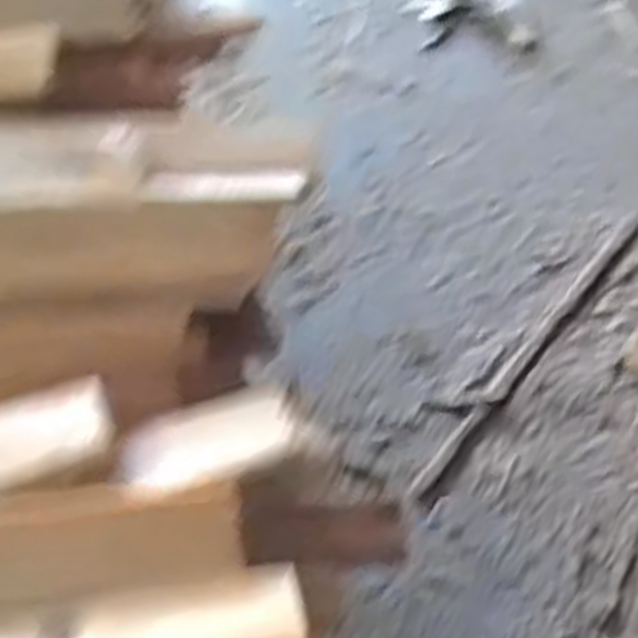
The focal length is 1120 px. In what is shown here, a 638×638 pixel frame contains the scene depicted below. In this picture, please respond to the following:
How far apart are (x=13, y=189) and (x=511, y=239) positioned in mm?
768

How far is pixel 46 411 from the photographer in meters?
0.718

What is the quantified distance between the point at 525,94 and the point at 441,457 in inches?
22.19

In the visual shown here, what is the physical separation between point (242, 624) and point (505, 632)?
1.841ft

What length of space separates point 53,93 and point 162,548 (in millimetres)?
431

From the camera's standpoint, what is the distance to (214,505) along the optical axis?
0.696 metres

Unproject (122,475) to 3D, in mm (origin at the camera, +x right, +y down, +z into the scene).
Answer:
(-124, 100, 711)

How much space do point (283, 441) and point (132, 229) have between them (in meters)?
0.185

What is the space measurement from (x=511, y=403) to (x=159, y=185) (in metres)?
0.600

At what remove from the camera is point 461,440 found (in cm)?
127.1

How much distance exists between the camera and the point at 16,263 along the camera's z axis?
77.3 cm

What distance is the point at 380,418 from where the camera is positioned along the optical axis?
4.218 feet

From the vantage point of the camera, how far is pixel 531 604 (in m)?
1.161

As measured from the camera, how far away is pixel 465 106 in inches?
60.69

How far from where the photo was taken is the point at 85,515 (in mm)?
685

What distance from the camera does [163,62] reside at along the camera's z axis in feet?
3.249

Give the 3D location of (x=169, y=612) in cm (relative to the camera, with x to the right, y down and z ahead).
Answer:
(-8.9, 17.5, 66.0)

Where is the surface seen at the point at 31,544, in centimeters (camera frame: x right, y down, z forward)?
(-17.2, 13.6, 67.3)
